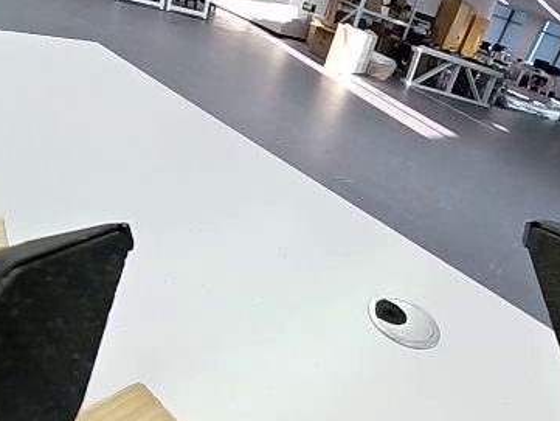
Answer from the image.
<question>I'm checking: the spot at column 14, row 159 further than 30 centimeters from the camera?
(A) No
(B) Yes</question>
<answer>B</answer>
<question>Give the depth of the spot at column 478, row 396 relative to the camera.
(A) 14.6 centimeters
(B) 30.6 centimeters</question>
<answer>B</answer>
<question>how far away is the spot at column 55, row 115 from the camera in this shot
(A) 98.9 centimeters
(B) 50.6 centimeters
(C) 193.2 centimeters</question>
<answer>B</answer>
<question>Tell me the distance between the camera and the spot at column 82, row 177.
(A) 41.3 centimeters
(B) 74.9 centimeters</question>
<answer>A</answer>
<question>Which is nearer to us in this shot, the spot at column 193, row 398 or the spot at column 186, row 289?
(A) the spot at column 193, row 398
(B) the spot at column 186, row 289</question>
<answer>A</answer>
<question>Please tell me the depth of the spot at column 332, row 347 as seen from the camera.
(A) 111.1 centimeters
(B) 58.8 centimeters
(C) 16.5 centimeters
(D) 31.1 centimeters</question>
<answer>D</answer>
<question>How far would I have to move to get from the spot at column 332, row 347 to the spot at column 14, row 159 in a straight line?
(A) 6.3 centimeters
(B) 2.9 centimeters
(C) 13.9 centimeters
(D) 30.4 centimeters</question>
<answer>D</answer>
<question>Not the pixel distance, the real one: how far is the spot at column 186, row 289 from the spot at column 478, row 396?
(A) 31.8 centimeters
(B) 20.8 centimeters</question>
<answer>B</answer>
